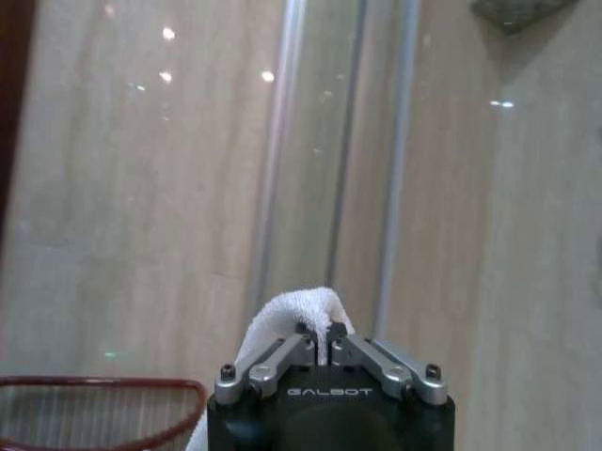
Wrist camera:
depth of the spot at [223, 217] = 77.2 centimetres.
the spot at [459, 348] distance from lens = 103.8 centimetres.
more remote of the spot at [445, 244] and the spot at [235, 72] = The spot at [445, 244].
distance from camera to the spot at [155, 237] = 71.4 centimetres.
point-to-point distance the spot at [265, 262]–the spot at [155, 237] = 26.2 centimetres.
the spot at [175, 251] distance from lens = 73.0 centimetres.
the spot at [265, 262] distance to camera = 75.5 centimetres.
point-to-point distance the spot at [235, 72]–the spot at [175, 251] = 37.0 centimetres.
